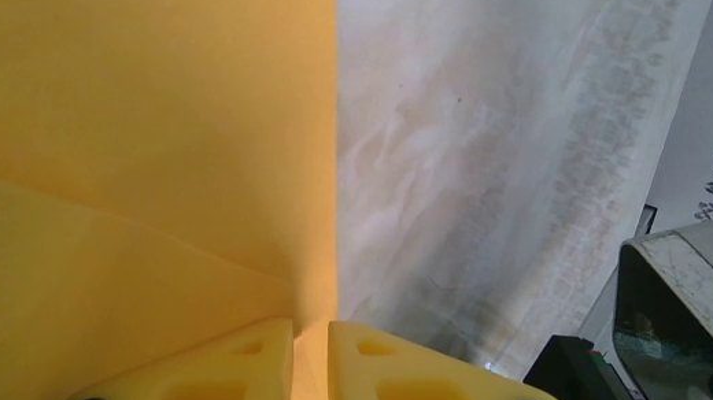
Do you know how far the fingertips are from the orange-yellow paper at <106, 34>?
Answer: approximately 0.064 m
